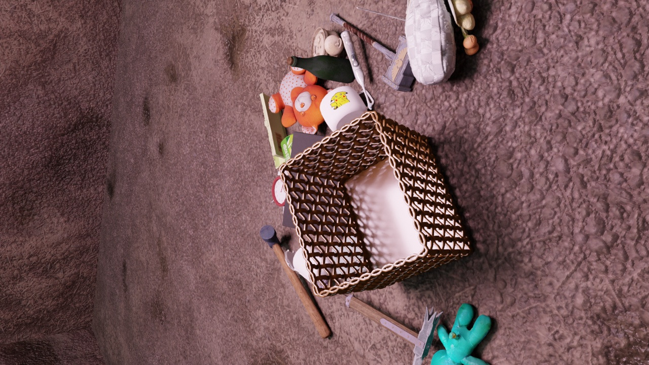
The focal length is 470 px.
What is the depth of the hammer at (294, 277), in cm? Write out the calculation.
Edge pixels: (263, 225), (325, 337)
Actual size across the view ≈ 33.5 cm
Apparent size = √((325 − 263)² + (337 − 225)²) = 128 px
Depth = focal length × actual size ÷ apparent size = 470 × 33.5 ÷ 128 = 123.0 cm
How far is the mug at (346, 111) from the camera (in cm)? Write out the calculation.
Edge pixels: (322, 117), (359, 94)
Actual size across the view ≈ 9.6 cm
Apparent size = √((359 − 322)² + (117 − 94)²) = 44 px
Depth = focal length × actual size ÷ apparent size = 470 × 9.6 ÷ 44 = 102.5 cm
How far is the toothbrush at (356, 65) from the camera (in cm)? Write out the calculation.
Edge pixels: (343, 31), (372, 109)
Actual size across the view ≈ 18.3 cm
Apparent size = √((372 − 343)² + (109 − 31)²) = 83 px
Depth = focal length × actual size ÷ apparent size = 470 × 18.3 ÷ 83 = 103.6 cm
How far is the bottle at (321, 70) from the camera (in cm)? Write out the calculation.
Edge pixels: (287, 62), (353, 72)
Actual size across the view ≈ 14.9 cm
Apparent size = √((353 − 287)² + (72 − 62)²) = 67 px
Depth = focal length × actual size ÷ apparent size = 470 × 14.9 ÷ 67 = 104.5 cm
